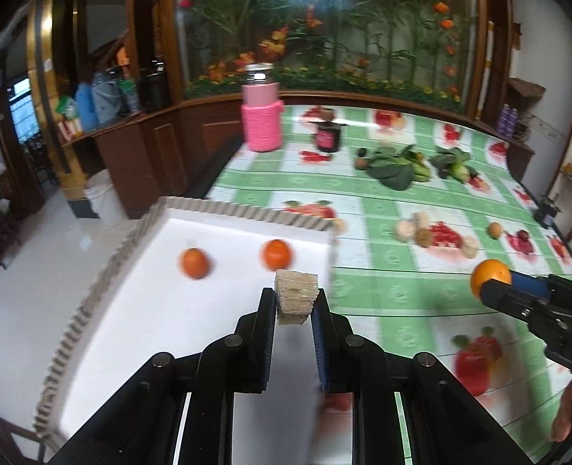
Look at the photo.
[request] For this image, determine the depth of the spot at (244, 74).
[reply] 1.060 m
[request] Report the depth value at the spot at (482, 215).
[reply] 0.324 m
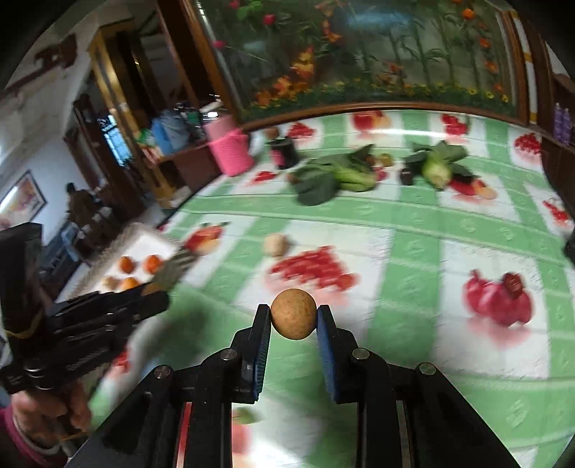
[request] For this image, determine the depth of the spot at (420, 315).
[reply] 0.157 m
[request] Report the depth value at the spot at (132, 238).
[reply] 0.385 m
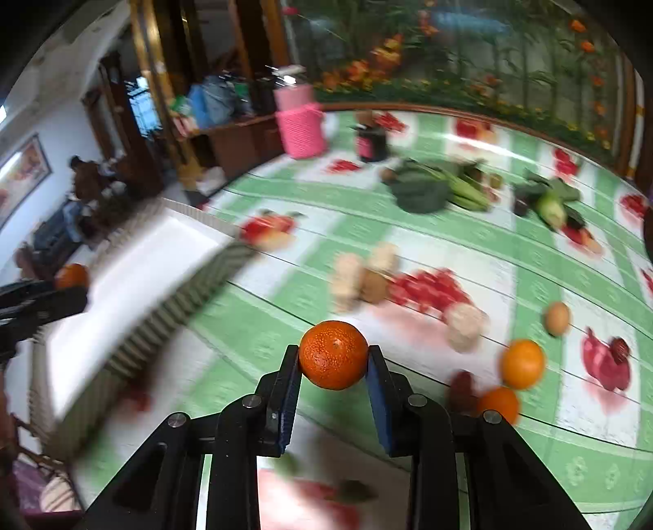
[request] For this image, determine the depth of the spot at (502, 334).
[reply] 0.155 m
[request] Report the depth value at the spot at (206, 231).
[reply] 0.272 m
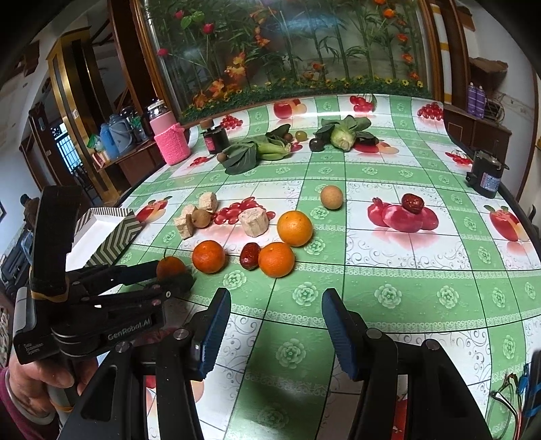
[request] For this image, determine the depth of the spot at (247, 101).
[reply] 1.091 m
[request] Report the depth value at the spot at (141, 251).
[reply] 0.257 m
